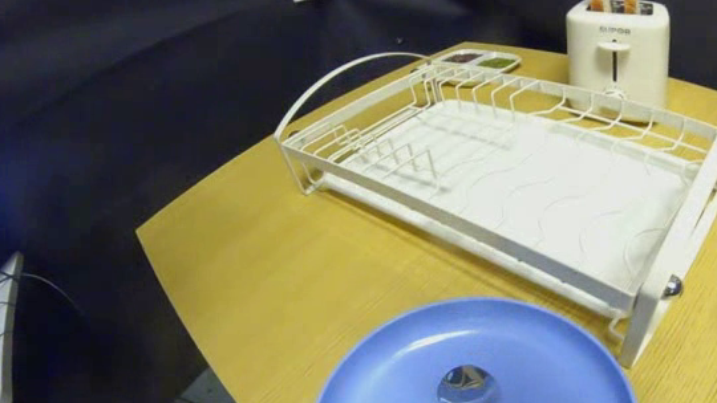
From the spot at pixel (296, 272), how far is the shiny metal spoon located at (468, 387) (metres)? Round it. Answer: Approximately 0.20 m.
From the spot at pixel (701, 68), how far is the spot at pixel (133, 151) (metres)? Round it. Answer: Approximately 1.07 m.
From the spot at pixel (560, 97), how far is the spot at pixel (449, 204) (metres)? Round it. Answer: Approximately 0.29 m.
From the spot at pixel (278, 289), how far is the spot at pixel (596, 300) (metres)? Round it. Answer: Approximately 0.25 m.
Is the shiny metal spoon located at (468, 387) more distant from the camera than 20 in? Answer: No.
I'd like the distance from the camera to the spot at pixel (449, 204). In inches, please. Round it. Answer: The camera is 15 in from the spot at pixel (449, 204).
